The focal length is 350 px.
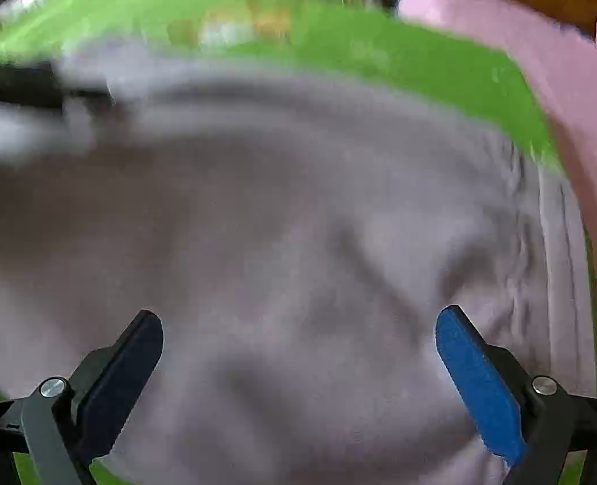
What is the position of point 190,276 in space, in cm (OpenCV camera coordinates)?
(-5.1, 1.6, 16.3)

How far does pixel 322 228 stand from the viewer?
0.580ft

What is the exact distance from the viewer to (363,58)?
304 millimetres

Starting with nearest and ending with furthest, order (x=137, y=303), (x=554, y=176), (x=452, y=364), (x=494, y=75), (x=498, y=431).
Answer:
1. (x=498, y=431)
2. (x=452, y=364)
3. (x=137, y=303)
4. (x=554, y=176)
5. (x=494, y=75)

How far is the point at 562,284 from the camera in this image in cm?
14.7

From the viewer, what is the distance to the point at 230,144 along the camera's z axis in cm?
20.3

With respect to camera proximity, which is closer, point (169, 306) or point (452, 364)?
point (452, 364)

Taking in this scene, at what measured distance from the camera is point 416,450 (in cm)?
11.9

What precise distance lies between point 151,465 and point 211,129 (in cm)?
18.7

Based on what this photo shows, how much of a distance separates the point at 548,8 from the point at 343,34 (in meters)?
1.262

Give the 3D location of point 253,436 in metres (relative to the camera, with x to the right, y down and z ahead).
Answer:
(-0.018, 0.079, 0.127)

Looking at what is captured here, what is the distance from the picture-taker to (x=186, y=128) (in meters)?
0.207

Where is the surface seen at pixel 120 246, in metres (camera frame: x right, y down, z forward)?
(-0.092, 0.003, 0.167)

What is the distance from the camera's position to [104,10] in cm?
36.9

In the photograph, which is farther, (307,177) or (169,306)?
(307,177)

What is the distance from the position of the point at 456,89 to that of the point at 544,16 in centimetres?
117.6

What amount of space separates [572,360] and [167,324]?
0.646 feet

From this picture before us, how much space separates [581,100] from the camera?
52.2 centimetres

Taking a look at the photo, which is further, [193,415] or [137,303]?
[137,303]

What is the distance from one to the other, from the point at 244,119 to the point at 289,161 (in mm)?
46

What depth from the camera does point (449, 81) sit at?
300 millimetres

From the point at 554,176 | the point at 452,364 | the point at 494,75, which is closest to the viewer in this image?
the point at 452,364

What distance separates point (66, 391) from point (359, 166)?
17.6 centimetres
